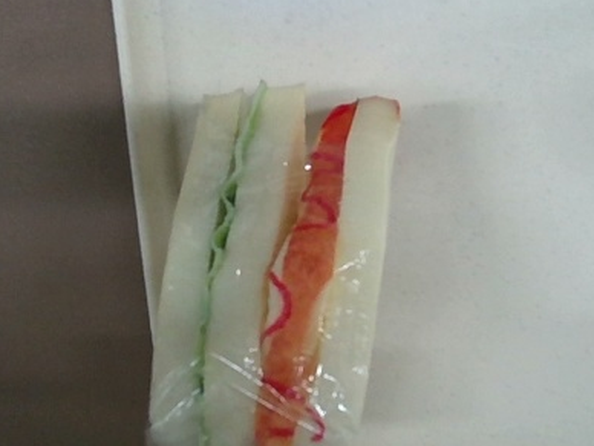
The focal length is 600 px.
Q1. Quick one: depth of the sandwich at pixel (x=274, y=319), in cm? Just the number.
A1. 11.4

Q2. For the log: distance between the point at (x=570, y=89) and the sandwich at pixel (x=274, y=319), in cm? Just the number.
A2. 12.2

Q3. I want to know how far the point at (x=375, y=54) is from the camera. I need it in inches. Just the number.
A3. 7.1

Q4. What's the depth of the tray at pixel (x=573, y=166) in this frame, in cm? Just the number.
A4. 18.2

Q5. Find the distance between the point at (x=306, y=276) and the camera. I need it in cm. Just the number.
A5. 11.7

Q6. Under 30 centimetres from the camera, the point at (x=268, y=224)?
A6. Yes

